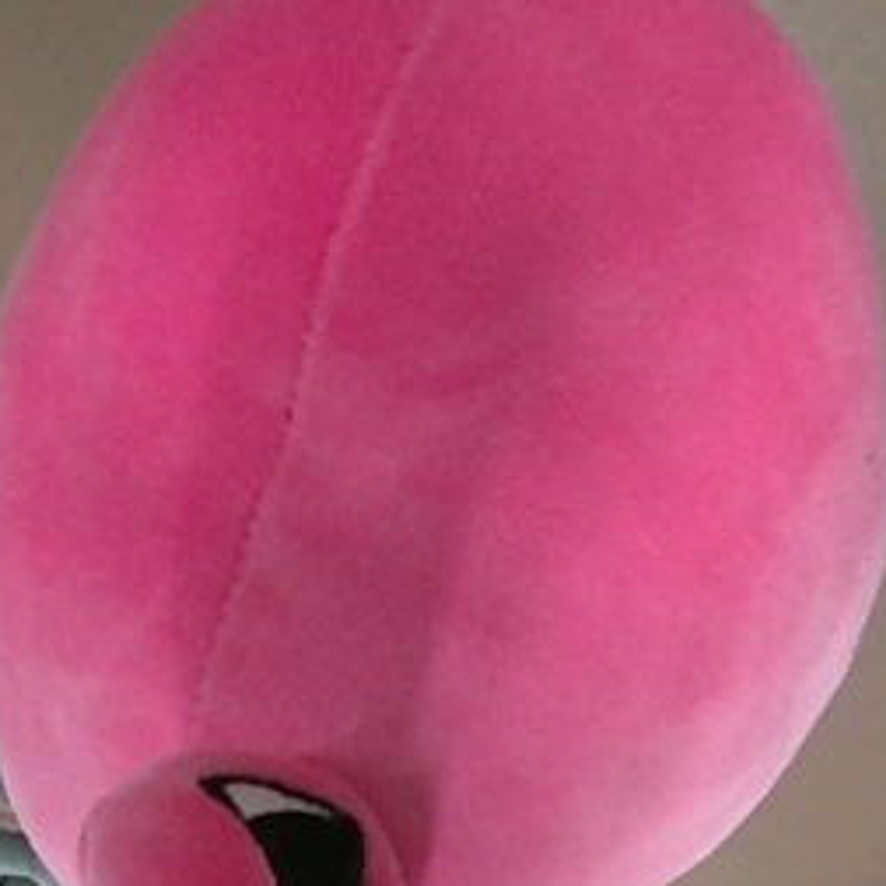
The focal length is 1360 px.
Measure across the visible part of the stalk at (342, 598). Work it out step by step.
Actual span ≈ 13.0 cm
Edge pixels: (4, 302), (668, 883)
Apparent span = √((668 − 4)² + (883 − 302)²) = 882 px
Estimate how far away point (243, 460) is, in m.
0.169
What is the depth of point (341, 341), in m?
0.171
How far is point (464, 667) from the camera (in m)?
0.169
